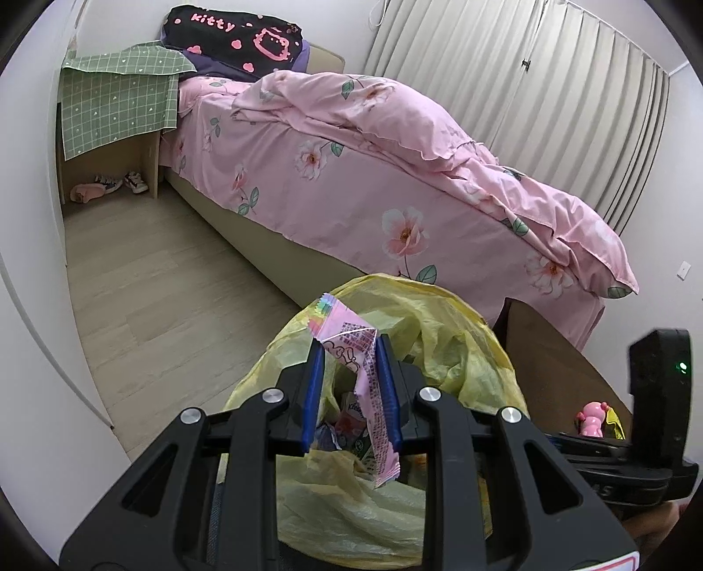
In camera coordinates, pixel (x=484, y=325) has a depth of 25.0 cm.
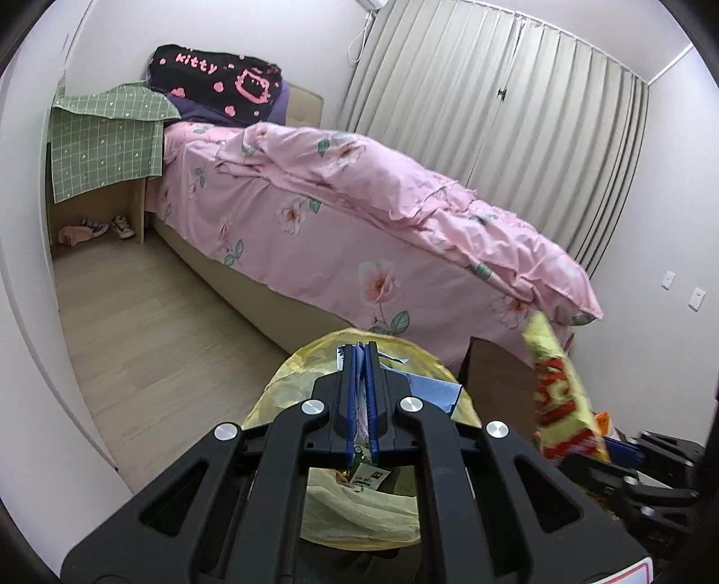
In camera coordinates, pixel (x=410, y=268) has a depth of 60.7 cm.
